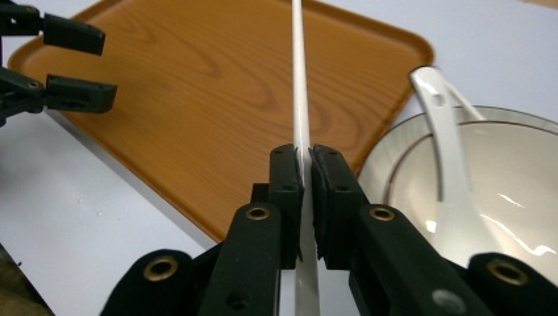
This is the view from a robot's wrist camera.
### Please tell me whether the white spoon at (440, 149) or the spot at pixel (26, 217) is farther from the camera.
the spot at pixel (26, 217)

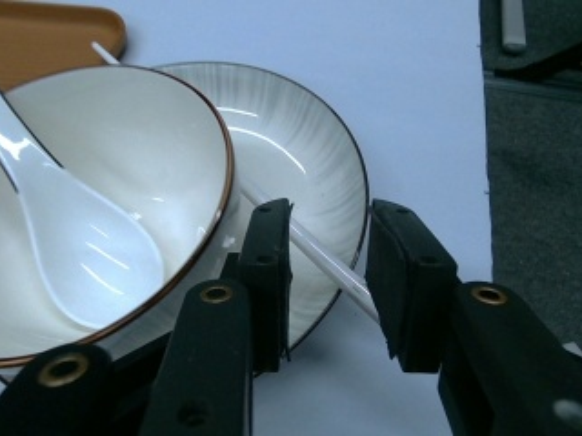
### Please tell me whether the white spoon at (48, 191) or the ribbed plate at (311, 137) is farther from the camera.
the ribbed plate

